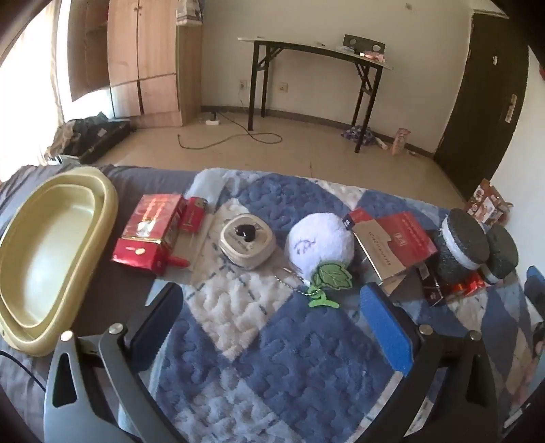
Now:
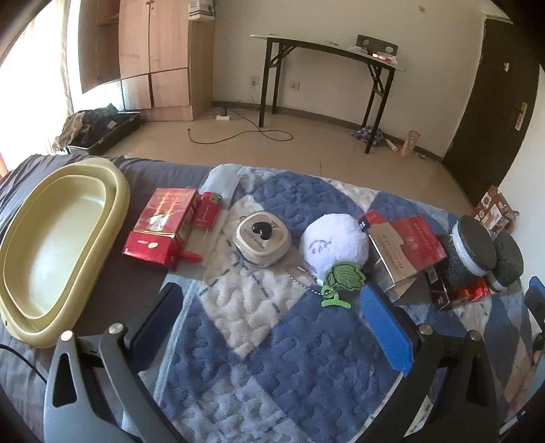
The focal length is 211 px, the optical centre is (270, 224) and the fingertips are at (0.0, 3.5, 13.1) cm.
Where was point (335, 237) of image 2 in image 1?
[319, 237]
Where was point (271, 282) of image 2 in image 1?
[258, 284]
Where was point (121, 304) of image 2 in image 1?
[111, 310]
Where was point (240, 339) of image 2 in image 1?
[229, 342]
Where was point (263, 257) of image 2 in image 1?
[247, 259]
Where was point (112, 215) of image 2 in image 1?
[101, 222]
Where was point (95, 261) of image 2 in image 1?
[85, 269]
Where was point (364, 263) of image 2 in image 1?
[350, 261]
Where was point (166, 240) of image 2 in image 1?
[153, 246]
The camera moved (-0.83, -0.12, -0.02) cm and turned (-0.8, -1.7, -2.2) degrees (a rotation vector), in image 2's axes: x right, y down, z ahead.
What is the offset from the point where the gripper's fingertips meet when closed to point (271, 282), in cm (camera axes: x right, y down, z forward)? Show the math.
Match in image 1: (258, 284)
Lens distortion: small
Corrected for the turn = (258, 284) rotated by (0.8, 1.7, 2.2) degrees = (262, 280)
Parallax in x = 262 - 271 = -9 px, too small to triangulate
Depth: about 17.8 cm
Right of the camera = (x - centre x) * depth / focal length = (271 - 270) * 17.8 / 211 = 0.1 cm
Down from the camera = (y - centre y) * depth / focal length = (282 - 224) * 17.8 / 211 = 4.9 cm
Offset = (right, down, depth) - fingertips = (0.1, 4.9, 17.8) - (0.0, 3.5, 13.1) = (0.1, 1.4, 4.7) cm
Between the fingers? no
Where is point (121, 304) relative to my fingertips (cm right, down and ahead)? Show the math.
Match in image 1: (111, 310)
Lens distortion: too large to triangulate
Depth: about 15.0 cm
Right of the camera: about -13.9 cm
Down from the camera: about 7.5 cm
Offset = (right, down, depth) - fingertips = (-13.9, 7.5, 15.0) - (0.0, 3.5, 13.1) = (-13.9, 4.0, 1.9) cm
Between the fingers? no
